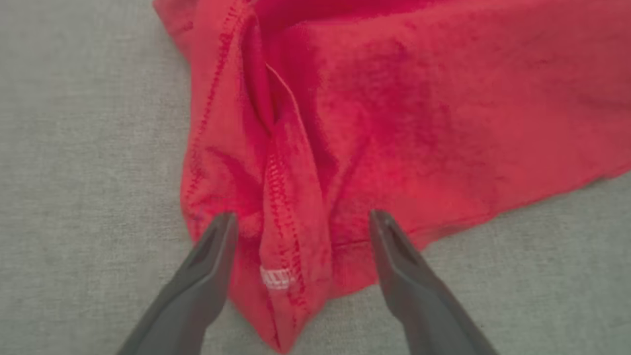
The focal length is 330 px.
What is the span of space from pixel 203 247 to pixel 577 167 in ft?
0.51

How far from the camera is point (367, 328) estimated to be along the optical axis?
12.4cm

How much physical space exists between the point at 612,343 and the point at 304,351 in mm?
130

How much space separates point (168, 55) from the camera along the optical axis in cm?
17.0

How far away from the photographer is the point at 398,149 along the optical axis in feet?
0.42

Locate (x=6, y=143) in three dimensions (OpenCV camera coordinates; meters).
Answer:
(-0.137, -0.015, 0.139)

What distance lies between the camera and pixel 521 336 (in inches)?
5.05

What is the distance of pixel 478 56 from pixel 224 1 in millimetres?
97

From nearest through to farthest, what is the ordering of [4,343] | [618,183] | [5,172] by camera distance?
[4,343]
[5,172]
[618,183]

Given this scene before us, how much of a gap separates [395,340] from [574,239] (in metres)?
0.10

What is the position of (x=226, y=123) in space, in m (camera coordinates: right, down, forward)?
(-0.031, -0.019, 0.116)

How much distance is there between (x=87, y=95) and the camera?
0.15m

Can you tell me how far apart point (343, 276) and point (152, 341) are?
3.09 inches

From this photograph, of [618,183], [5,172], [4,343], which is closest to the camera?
[4,343]

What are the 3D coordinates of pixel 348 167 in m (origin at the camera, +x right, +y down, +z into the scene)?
(0.012, -0.004, 0.122)

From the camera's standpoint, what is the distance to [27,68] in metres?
0.16

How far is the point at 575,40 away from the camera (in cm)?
13.0

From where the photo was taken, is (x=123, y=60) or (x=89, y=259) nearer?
(x=89, y=259)

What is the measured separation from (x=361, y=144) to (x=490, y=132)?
0.05 m

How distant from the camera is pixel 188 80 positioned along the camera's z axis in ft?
0.53

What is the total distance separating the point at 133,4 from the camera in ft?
0.62

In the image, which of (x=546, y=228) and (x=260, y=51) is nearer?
(x=260, y=51)

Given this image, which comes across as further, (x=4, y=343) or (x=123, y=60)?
(x=123, y=60)
